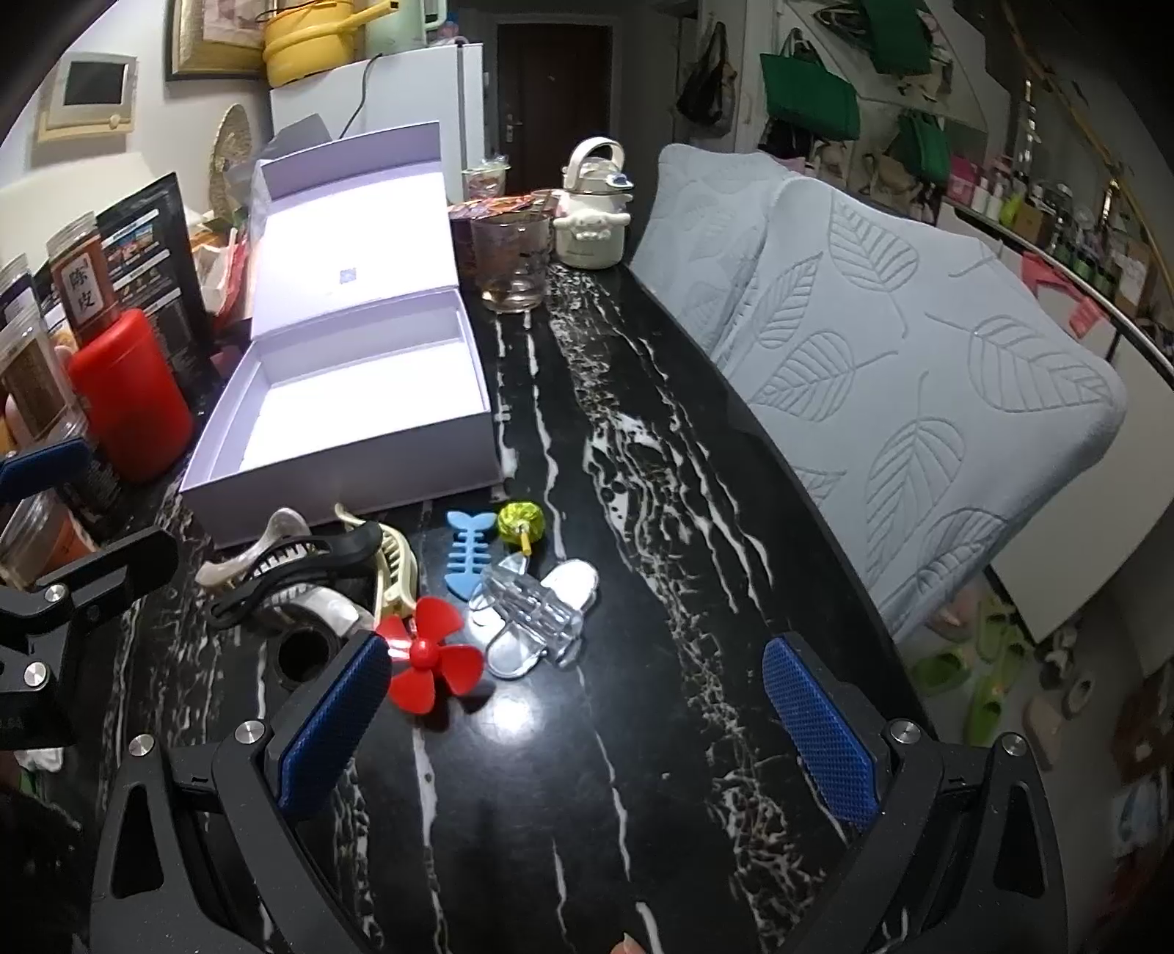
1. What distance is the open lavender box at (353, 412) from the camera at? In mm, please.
It's 346 mm away.
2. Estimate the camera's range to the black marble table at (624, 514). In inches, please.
That's 11.0 in.
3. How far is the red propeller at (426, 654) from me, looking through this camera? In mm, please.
184 mm from the camera.
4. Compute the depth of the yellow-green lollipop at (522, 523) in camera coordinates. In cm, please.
Around 24.0 cm.
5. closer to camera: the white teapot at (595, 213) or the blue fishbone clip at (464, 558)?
the blue fishbone clip
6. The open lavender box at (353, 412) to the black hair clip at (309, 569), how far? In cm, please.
Best guess: 19.4 cm.
